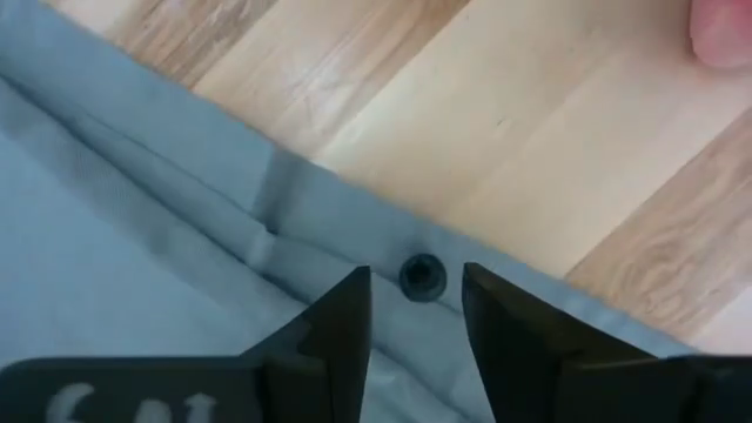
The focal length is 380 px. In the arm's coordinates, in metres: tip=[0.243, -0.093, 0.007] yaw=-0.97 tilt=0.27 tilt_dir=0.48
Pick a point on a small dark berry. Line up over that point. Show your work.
Small dark berry: pixel (421, 276)
Going straight down, the gripper lands at: (409, 270)
Error right in the image: about 0.004 m
Error up in the image: about -0.003 m
Image right, in the arm's axes = (cos(yaw), sin(yaw)) = (cos(-0.97), sin(-0.97)) = (0.565, -0.825)
Image up, in the arm's axes = (-sin(yaw), cos(yaw)) = (0.825, 0.565)
Move = error right * image right + error up * image up = 0.004 * (0.565, -0.825) + (-0.003) * (0.825, 0.565) = (0.000, -0.005) m
New position = tip + move = (0.243, -0.093) + (0.000, -0.005) = (0.243, -0.098) m
Distance to move = sqrt(0.000^2 + (-0.005)^2) = 0.005 m
Lined up before moving (within 0.02 m)? 0.005 < 0.02, so yes
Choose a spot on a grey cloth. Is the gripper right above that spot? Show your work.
Grey cloth: pixel (142, 260)
Going straight down, the gripper lands at: (409, 270)
Error right in the image: about -0.086 m
Error up in the image: about 0.003 m
Image right, in the arm's axes = (cos(yaw), sin(yaw)) = (cos(-0.97), sin(-0.97)) = (0.565, -0.825)
Image up, in the arm's axes = (-sin(yaw), cos(yaw)) = (0.825, 0.565)
Move = error right * image right + error up * image up = -0.086 * (0.565, -0.825) + 0.003 * (0.825, 0.565) = (-0.046, 0.073) m
New position = tip + move = (0.243, -0.093) + (-0.046, 0.073) = (0.197, -0.020) m
Distance to move = sqrt((-0.046)^2 + 0.073^2) = 0.086 m
Lined up (within 0.02 m)? 0.086 >= 0.02, so no
